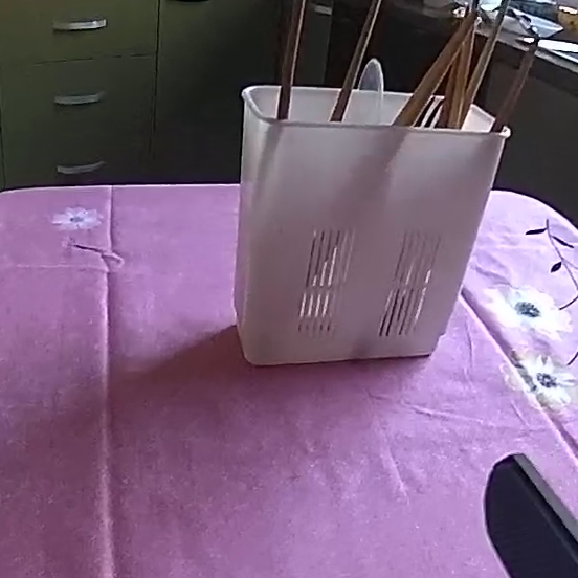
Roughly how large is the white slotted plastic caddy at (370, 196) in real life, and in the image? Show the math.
Actual span: about 16.0 cm
Endpoints: (363, 357), (375, 96)
Apparent span = sqrt((375 - 363)^2 + (357 - 96)^2) = 261 px
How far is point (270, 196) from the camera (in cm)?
32.8
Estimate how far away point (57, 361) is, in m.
0.39
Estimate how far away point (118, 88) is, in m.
1.84
